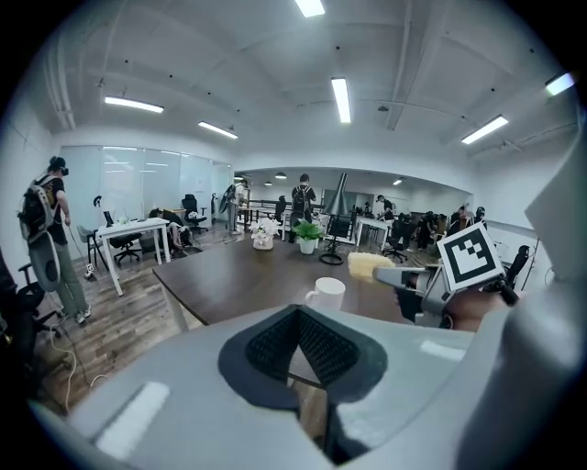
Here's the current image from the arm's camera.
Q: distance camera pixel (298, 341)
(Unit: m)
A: 0.10m from the camera.
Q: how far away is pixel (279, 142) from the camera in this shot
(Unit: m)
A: I'd say 3.76m.
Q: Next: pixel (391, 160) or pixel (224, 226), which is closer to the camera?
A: Pixel (391, 160).
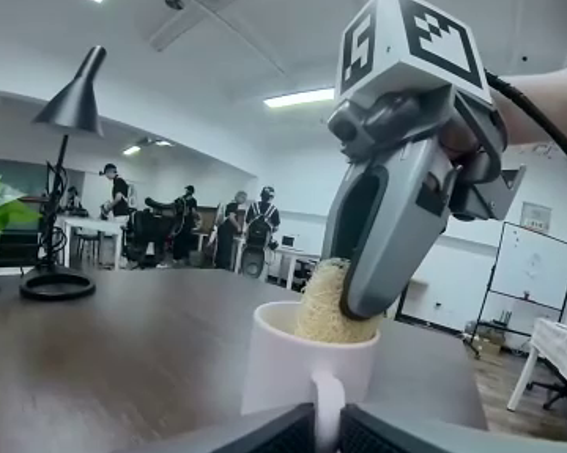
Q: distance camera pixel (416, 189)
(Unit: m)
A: 0.11m from the camera.
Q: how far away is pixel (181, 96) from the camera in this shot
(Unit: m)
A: I'd say 3.59m.
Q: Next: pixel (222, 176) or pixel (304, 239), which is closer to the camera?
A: Pixel (304, 239).
